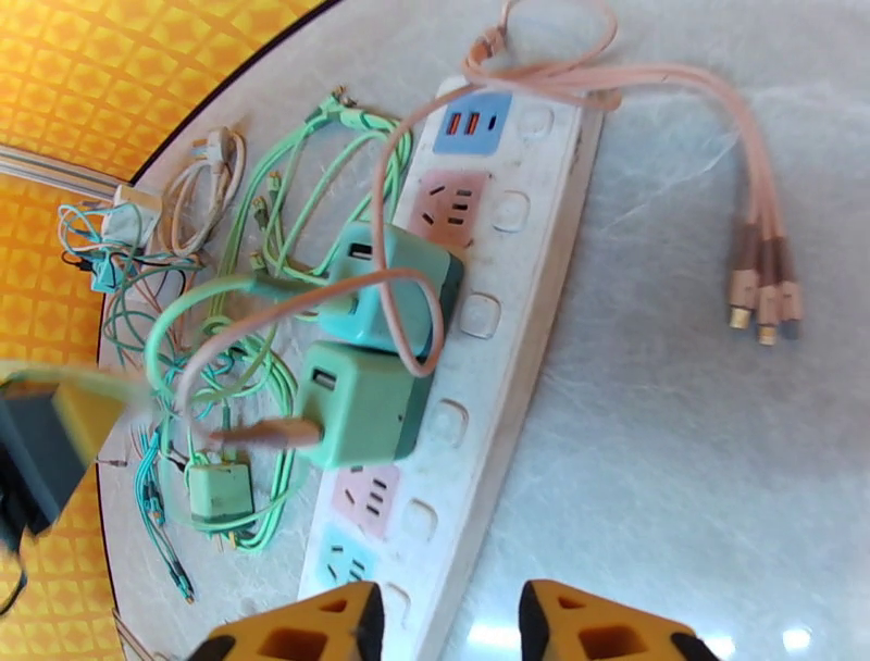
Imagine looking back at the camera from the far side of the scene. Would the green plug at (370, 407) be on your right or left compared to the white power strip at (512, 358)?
right
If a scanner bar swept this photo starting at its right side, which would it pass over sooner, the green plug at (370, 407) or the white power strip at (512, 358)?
the white power strip
